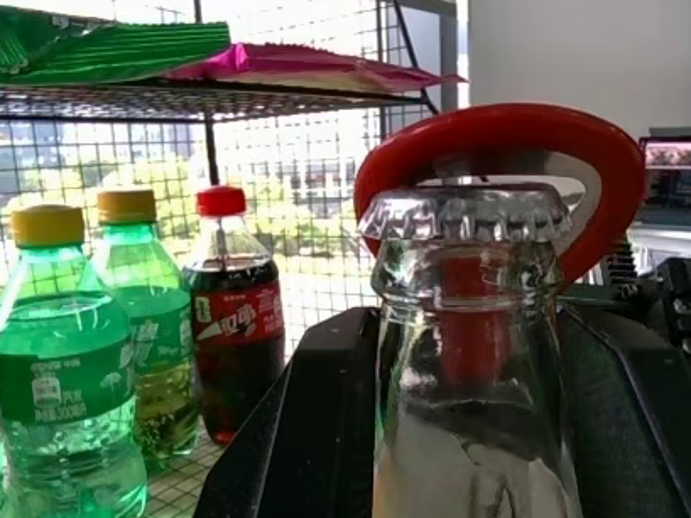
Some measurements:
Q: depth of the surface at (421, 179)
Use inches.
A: 3.8in
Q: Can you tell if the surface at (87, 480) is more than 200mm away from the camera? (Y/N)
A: Y
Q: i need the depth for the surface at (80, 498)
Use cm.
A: 31.4cm
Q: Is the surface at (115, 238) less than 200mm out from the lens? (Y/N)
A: N
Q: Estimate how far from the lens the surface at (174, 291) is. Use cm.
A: 38.3cm
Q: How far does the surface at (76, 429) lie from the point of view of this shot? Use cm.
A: 30.6cm
